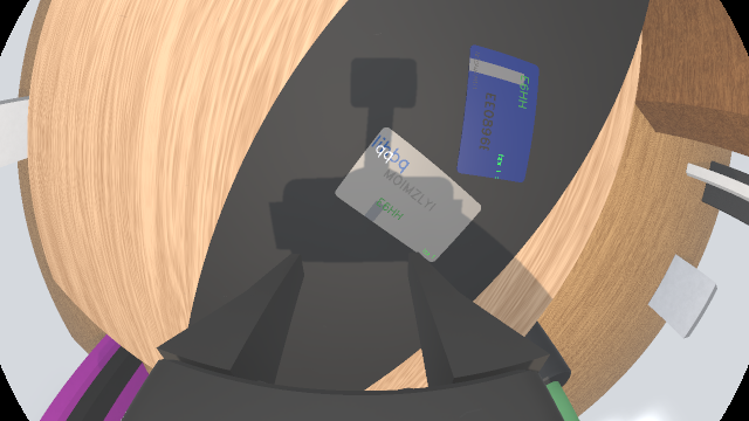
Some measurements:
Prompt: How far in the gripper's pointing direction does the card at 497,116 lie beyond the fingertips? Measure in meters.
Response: About 0.032 meters.

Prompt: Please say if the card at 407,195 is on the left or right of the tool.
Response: Right, judging by the image.

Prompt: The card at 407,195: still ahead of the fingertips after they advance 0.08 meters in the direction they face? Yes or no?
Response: no

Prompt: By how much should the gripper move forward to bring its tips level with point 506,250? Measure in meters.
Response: Point 506,250 is 0.032 meters ahead.

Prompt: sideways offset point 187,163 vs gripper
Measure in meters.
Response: Roughly 0.128 meters to the left.

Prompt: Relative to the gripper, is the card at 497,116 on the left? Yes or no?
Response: no

